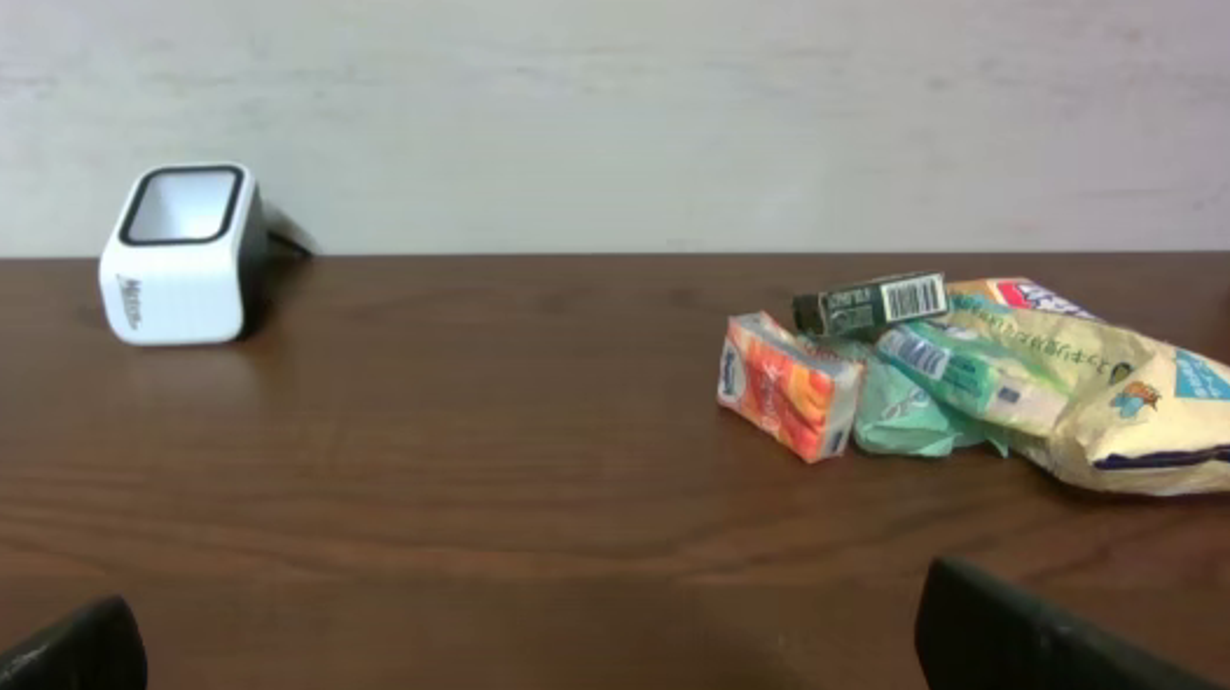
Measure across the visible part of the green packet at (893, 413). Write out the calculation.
Physical size ≈ 4.0 cm
Opposite edges: (870, 451), (914, 382)
Apparent size = √((914 − 870)² + (451 − 382)²) = 82 px
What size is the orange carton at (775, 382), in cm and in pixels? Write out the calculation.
Physical size ≈ 7.2 cm
Opposite edges: (722, 354), (853, 423)
Apparent size = √((853 − 722)² + (423 − 354)²) = 148 px
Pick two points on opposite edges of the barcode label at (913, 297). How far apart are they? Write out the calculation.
Physical size ≈ 3.1 cm
Opposite edges: (883, 303), (943, 292)
Apparent size = √((943 − 883)² + (303 − 292)²) = 61 px
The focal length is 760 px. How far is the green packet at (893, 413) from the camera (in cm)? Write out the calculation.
Distance = focal length × physical size / apparent size = 760 × 4.0 / 82 = 37.1 cm
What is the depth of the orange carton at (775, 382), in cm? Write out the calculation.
Distance = focal length × physical size / apparent size = 760 × 7.2 / 148 = 37.0 cm
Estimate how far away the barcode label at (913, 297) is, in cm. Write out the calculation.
Distance = focal length × physical size / apparent size = 760 × 3.1 / 61 = 38.6 cm
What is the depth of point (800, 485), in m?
0.368
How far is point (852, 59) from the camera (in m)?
0.532
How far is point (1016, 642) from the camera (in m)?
0.075
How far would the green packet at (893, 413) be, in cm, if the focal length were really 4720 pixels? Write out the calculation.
Distance = focal length × physical size / apparent size = 4720 × 4.0 / 82 = 230.2 cm
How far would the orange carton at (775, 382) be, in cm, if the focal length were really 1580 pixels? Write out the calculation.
Distance = focal length × physical size / apparent size = 1580 × 7.2 / 148 = 76.9 cm
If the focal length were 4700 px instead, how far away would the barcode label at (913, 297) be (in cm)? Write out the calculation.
Distance = focal length × physical size / apparent size = 4700 × 3.1 / 61 = 238.9 cm
